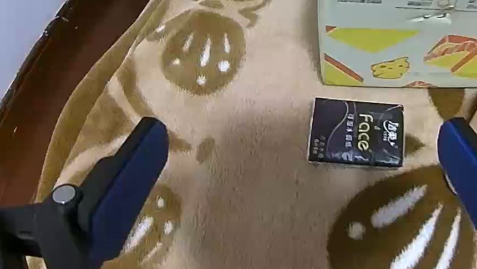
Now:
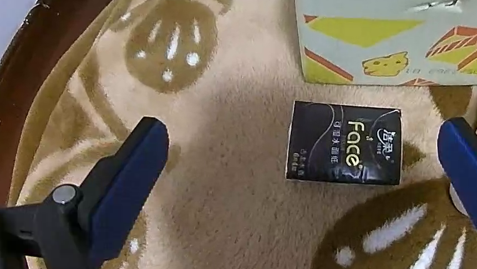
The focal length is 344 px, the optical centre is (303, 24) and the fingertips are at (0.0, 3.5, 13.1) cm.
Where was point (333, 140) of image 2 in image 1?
[347, 129]
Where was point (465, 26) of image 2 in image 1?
[455, 35]
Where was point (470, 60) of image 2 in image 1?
[461, 65]
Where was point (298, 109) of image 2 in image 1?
[318, 105]
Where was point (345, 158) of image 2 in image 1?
[357, 143]
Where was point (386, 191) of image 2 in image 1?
[391, 174]
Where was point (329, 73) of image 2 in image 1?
[343, 75]
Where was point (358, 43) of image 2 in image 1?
[367, 49]
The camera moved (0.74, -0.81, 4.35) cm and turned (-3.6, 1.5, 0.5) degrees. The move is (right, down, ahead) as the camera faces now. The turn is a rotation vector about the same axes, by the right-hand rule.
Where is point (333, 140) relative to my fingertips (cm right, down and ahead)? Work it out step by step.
In image 1: (347, 129)
Lens distortion: small
Corrected for the turn = (347, 129) rotated by (3.6, -1.5, -0.5) degrees = (338, 105)
Shift in y = 105 - 140 = -35 px
Pixels from centre = 105 - 24 = 81 px
Depth = (focal length * move down - pixels from centre * move ahead) / shift = (344 * (-0.81) - 81 * 4.35) / (-35) = (-278.64 - 352.35) / (-35) = -630.99 / (-35) = 18.0 cm
Right of the camera: about 1.6 cm
Down from the camera: about 6.3 cm
Offset = (right, down, depth) - fingertips = (1.6, 6.3, 18.0) - (0.0, 3.5, 13.1) = (1.6, 2.8, 4.9) cm
Would closing now pinch that exact spot? no
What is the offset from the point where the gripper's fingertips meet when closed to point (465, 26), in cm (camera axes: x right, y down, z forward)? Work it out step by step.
In image 1: (455, 35)
Lens distortion: noticeable, but triangulation still works here
Corrected for the turn = (455, 35) rotated by (3.6, -1.5, -0.5) degrees = (444, 12)
Shift in x = 444 - 465 = -21 px
Pixels from centre = 444 - 303 = 141 px
Depth = (focal length * move right - pixels from centre * move ahead) / shift = (344 * 0.74 - 141 * 4.35) / (-21) = (254.56 - 613.35) / (-21) = -358.79 / (-21) = 17.1 cm
Right of the camera: about 8.8 cm
Down from the camera: about 0.1 cm
Offset = (right, down, depth) - fingertips = (8.8, 0.1, 17.1) - (0.0, 3.5, 13.1) = (8.8, -3.4, 4.0) cm
Would closing now pinch that exact spot? no
